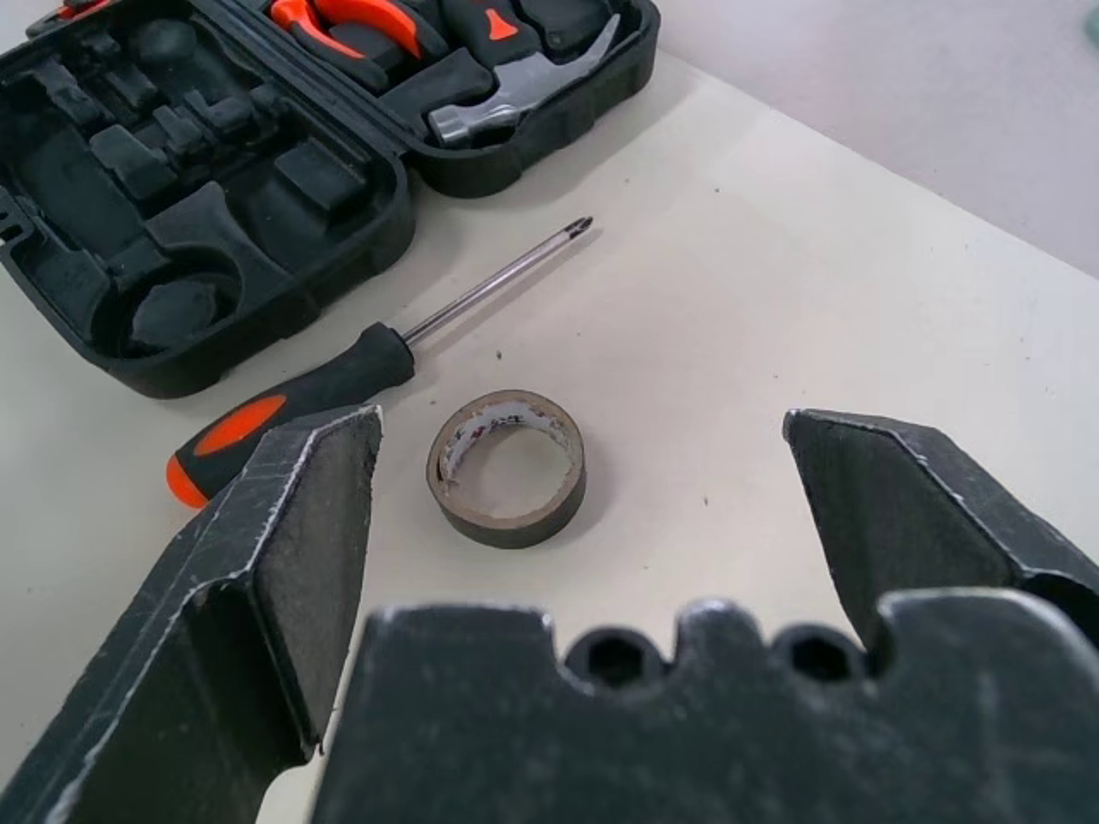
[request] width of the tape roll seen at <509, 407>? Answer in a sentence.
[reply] Side to side, the width of the tape roll seen at <509, 407> is about 5.0 centimeters.
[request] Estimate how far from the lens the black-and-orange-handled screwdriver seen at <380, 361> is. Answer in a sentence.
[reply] The photo places the black-and-orange-handled screwdriver seen at <380, 361> at a depth of 24.3 centimeters.
